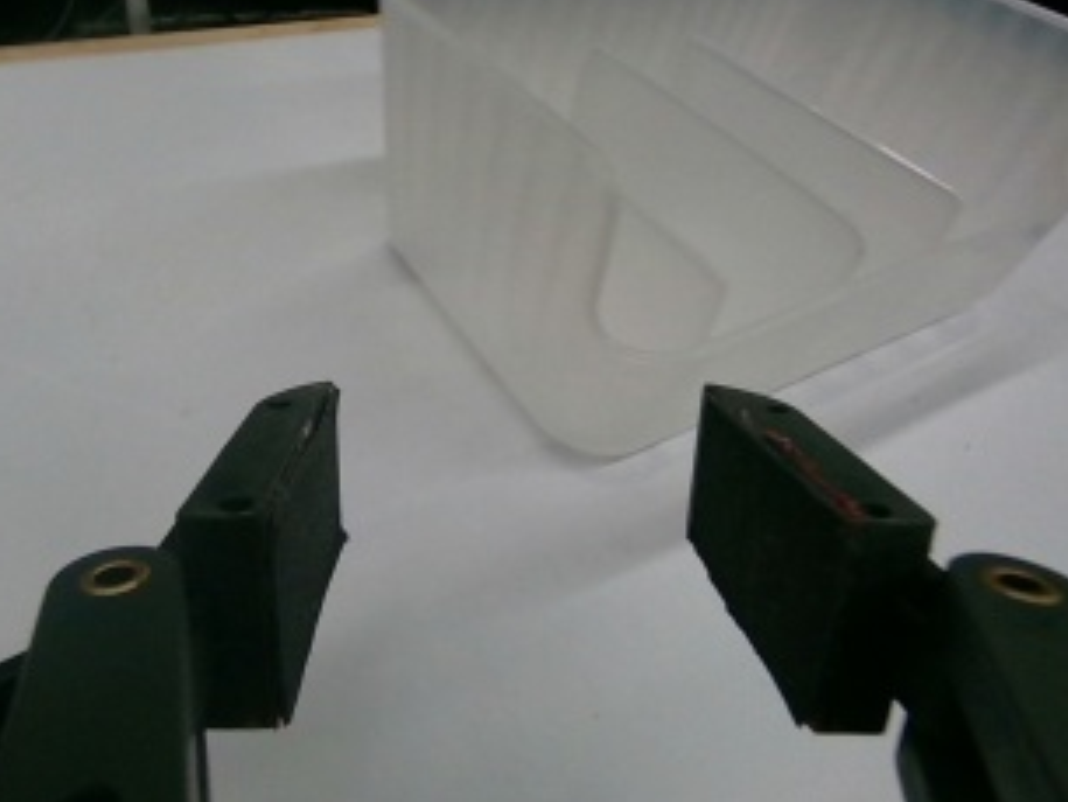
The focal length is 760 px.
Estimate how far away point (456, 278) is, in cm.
23.5
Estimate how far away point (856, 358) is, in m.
0.271
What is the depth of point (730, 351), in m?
0.197
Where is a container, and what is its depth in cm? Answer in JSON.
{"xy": [730, 169], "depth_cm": 24.8}
